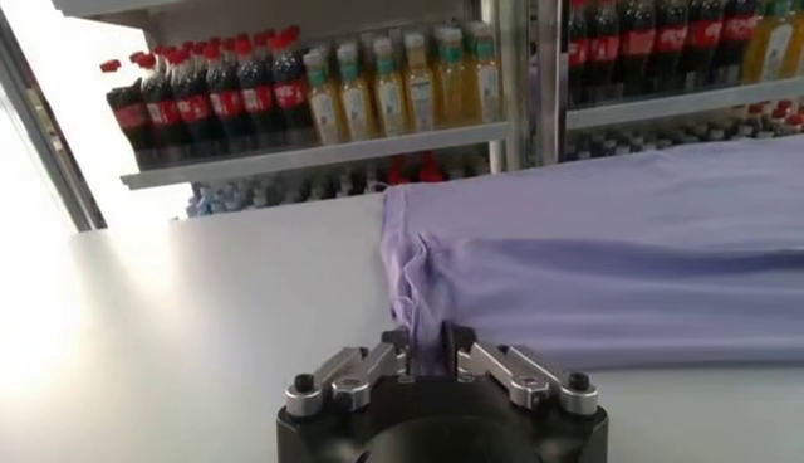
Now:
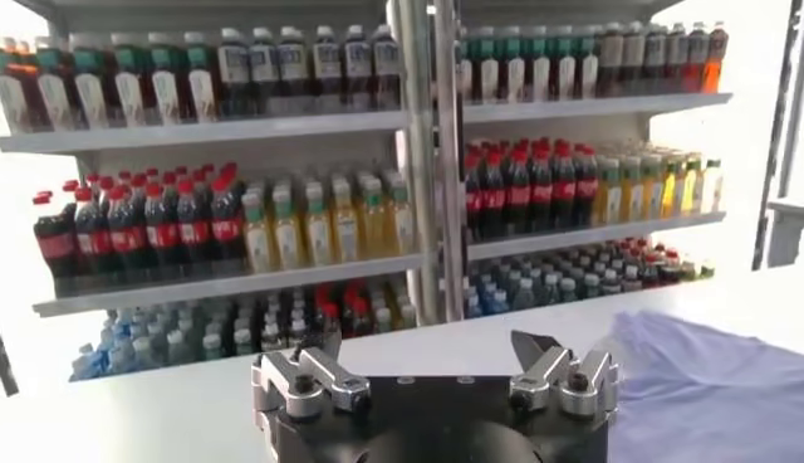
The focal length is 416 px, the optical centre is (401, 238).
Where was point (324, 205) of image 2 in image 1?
[395, 64]
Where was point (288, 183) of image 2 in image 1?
[354, 41]
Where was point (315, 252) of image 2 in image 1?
[387, 120]
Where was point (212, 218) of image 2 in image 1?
[274, 82]
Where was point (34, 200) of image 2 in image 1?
[102, 68]
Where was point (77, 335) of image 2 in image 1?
[169, 211]
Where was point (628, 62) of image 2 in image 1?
out of view
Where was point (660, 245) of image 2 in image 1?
out of view
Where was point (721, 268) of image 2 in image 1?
out of view
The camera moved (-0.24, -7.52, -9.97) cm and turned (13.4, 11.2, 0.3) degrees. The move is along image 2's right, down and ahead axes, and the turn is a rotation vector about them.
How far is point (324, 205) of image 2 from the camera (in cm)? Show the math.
Match in image 1: (395, 64)
Lens distortion: small
Without the rotation = (395, 64) rotated by (-13.4, -11.2, -0.3) degrees = (315, 168)
Shift in y = 168 - 205 = -37 px
Pixels from centre = 168 - 238 = -70 px
Depth = (focal length · move down - pixels from centre · move ahead) / shift = (416 · (-7.52) - (-70) · (-9.97)) / (-37) = (-3128.32 - 697.9) / (-37) = -3826.22 / (-37) = 103.4 cm
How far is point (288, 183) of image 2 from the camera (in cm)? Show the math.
Match in image 1: (354, 41)
Lens distortion: small
Without the rotation = (354, 41) rotated by (-13.4, -11.2, -0.3) degrees = (275, 145)
Shift in y = 145 - 183 = -38 px
Pixels from centre = 145 - 238 = -93 px
Depth = (focal length · move down - pixels from centre · move ahead) / shift = (416 · (-7.52) - (-93) · (-9.97)) / (-38) = (-3128.32 - 927.21) / (-38) = -4055.53 / (-38) = 106.7 cm
